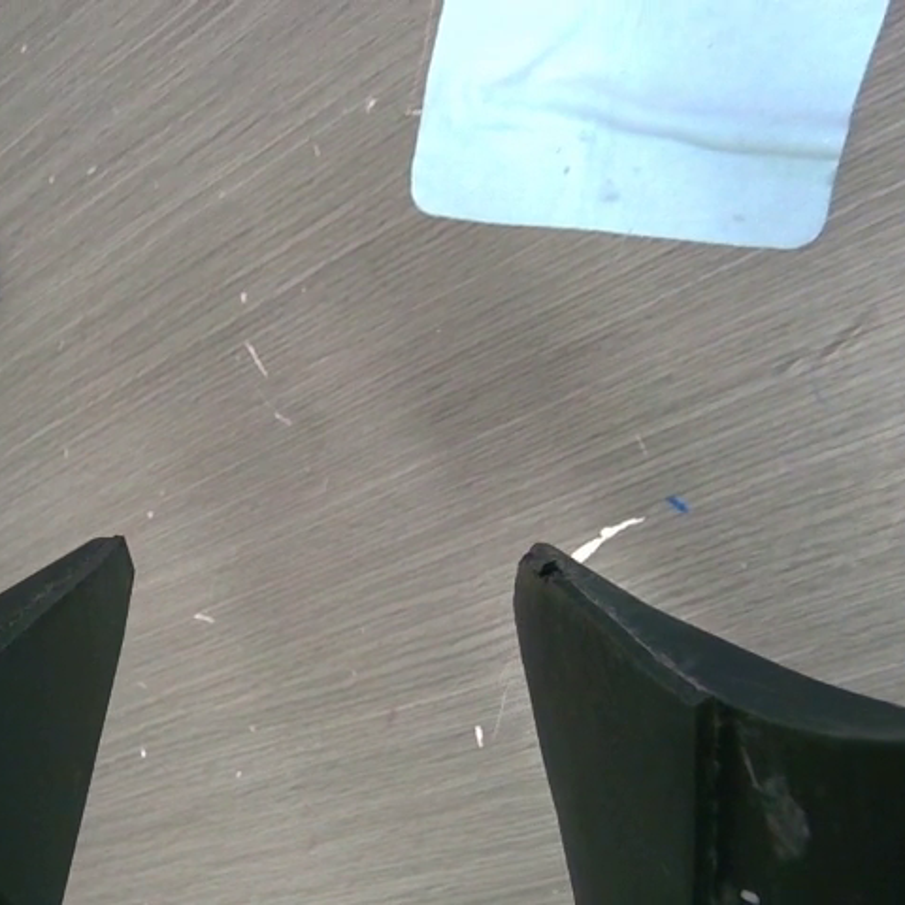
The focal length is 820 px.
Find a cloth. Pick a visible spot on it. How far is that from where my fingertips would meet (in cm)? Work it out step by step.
Where the fingertips would meet: pixel (315, 562), depth ≈ 14.9 cm
Cloth: pixel (643, 117), depth ≈ 26.3 cm
Forward = object depth - fingertip depth = 26.3 - 14.9 = 11.4 cm
Right of the fingertips ≈ 10.4 cm
Down from the fingertips ≈ -13.0 cm
Distance = √(forward² + right² + down²) = √(11.4² + 10.4² + (-13.0)²) = 20.2 cm
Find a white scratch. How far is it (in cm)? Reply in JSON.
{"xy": [604, 536], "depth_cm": 28.5}
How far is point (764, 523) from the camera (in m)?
0.265
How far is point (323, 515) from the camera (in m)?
0.325
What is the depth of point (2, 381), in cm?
37.8
